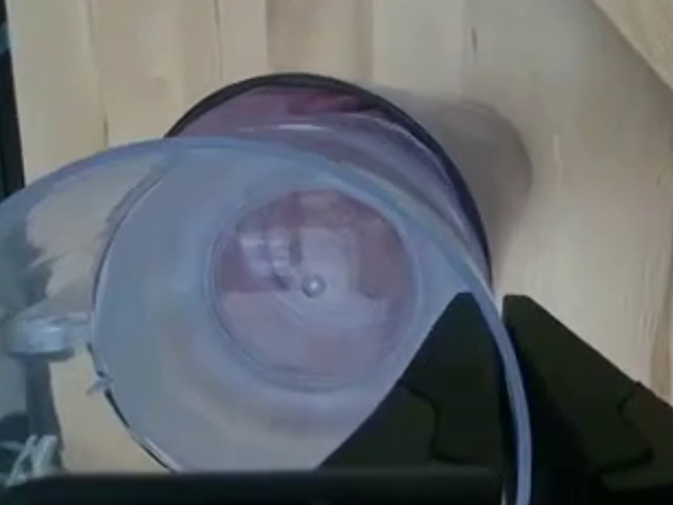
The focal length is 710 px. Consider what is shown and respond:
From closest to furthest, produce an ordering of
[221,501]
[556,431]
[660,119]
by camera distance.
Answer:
[221,501], [556,431], [660,119]

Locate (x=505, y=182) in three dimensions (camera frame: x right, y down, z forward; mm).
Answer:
(74, -30, 300)

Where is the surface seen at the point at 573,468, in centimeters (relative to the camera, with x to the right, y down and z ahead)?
(2.3, 2.1, 6.6)

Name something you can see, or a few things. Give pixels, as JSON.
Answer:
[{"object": "clear mug", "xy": [186, 329]}]

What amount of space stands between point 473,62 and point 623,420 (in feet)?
0.82

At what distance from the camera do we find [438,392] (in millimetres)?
73

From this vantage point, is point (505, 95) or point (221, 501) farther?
point (505, 95)

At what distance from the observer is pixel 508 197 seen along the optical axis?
30.2cm

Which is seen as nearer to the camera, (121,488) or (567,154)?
(121,488)

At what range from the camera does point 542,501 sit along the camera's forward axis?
81 millimetres

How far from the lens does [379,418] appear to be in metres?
0.07

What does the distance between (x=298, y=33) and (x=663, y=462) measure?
29.1 centimetres

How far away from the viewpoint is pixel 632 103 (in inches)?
10.63

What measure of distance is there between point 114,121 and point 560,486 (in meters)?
0.34

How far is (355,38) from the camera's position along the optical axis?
1.018 ft

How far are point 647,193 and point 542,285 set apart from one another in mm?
61

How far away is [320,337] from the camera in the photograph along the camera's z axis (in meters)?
0.16

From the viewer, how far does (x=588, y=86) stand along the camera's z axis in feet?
0.90
